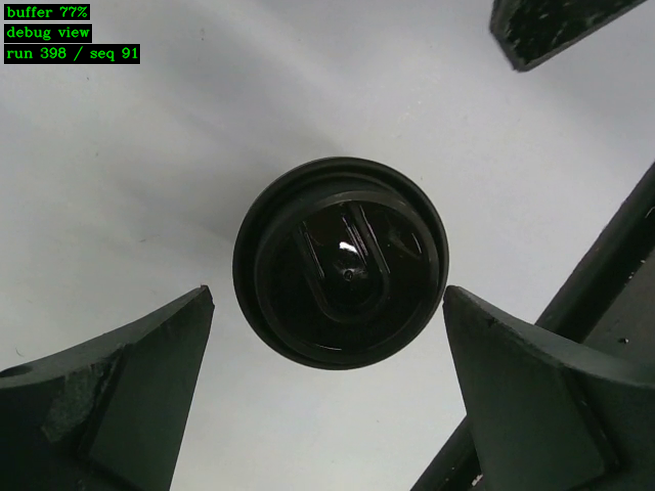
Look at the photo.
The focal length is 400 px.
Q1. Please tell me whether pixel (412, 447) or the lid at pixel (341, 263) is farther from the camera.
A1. pixel (412, 447)

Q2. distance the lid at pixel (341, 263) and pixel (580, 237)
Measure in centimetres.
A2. approximately 21.5 cm

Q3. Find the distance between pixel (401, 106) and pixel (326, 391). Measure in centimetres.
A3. approximately 19.3 cm

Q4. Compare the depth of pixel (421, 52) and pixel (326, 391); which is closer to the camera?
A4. pixel (421, 52)

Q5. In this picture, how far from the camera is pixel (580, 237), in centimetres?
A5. approximately 27.9 cm

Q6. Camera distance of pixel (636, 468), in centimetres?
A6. approximately 6.0 cm

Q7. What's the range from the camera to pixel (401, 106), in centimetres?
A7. approximately 24.2 cm

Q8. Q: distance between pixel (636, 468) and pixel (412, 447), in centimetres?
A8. approximately 26.3 cm

